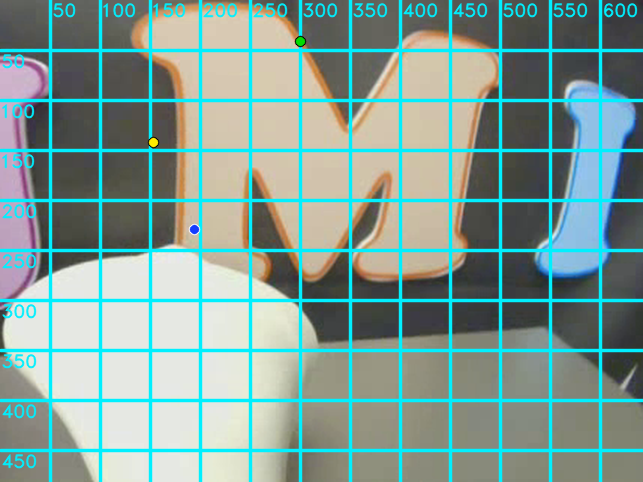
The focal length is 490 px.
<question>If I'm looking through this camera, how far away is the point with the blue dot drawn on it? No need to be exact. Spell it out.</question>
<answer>four hundred twenty-nine millimetres</answer>
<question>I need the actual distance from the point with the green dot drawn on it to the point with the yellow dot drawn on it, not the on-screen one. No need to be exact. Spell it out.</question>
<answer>one hundred sixty-six millimetres</answer>
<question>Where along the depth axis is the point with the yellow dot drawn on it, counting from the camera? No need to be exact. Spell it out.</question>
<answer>four hundred millimetres</answer>
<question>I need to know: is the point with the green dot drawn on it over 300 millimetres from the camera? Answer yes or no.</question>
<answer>yes</answer>
